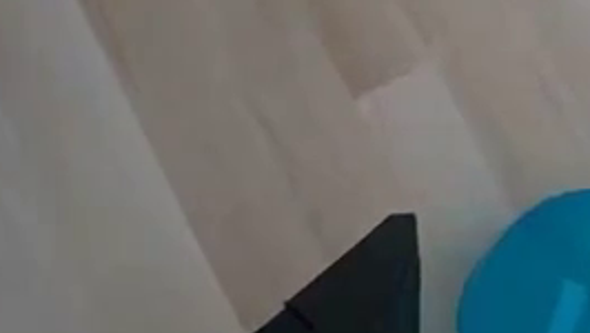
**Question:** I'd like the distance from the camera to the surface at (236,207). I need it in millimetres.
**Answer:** Roughly 314 millimetres.

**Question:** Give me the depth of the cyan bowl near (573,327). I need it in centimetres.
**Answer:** Roughly 32.0 centimetres.

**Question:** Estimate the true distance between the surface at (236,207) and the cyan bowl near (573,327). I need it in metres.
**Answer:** Roughly 0.163 metres.

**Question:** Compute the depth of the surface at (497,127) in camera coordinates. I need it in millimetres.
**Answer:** Roughly 336 millimetres.

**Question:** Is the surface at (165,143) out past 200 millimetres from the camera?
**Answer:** Yes.

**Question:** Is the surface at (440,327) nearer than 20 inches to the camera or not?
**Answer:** Yes.

